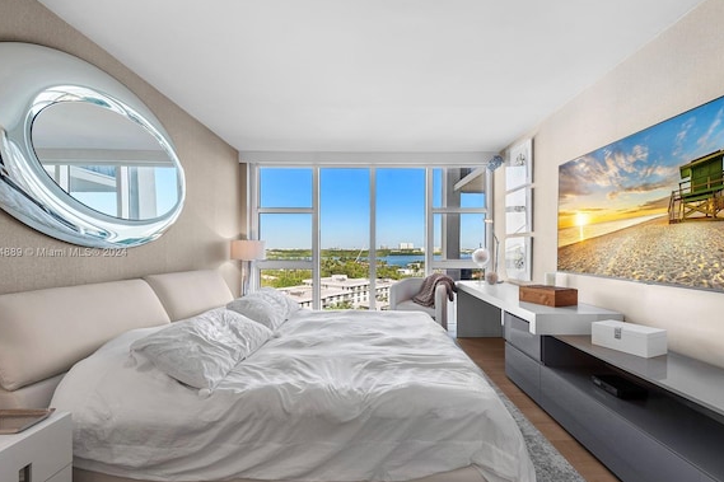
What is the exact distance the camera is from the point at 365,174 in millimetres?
5355

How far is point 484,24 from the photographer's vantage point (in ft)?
7.27

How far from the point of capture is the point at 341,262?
5.40m

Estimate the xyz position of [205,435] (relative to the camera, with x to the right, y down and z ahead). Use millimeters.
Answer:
(-654, 818, 1559)

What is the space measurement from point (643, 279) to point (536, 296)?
2.57ft

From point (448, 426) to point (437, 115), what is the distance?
9.79 ft

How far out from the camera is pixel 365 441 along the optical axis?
155 cm

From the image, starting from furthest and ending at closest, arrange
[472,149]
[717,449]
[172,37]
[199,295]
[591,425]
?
[472,149]
[199,295]
[172,37]
[591,425]
[717,449]

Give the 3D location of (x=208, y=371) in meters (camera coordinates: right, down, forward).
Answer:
(-0.70, 0.60, 1.71)

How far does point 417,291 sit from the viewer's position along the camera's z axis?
15.8ft

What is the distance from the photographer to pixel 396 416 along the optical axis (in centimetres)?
155

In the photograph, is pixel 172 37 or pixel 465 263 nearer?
pixel 172 37

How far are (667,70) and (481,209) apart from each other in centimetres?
318

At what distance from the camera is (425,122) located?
393cm

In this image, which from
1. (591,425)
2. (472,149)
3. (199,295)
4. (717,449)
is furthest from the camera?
(472,149)

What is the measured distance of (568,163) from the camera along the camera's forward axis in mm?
3136

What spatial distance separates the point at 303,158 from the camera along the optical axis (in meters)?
5.17

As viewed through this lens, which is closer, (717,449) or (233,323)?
(717,449)

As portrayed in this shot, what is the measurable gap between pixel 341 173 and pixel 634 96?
3.59 m

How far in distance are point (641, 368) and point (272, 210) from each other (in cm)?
453

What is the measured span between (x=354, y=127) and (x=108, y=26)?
7.57 feet

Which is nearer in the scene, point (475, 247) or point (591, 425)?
point (591, 425)

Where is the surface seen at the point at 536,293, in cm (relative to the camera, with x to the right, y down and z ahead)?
(139, 42, 291)
